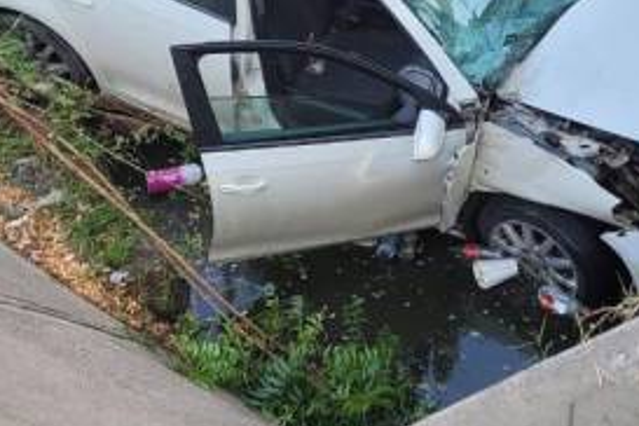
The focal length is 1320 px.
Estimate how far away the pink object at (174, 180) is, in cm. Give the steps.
Opposite edges: (145, 184), (203, 173)
Real size ≈ 25.8 cm
Apparent size = √((203 - 145)² + (184 - 173)²) = 59 px
Depth = focal length · real size / apparent size = 1320 · 25.8 / 59 = 577.2 cm
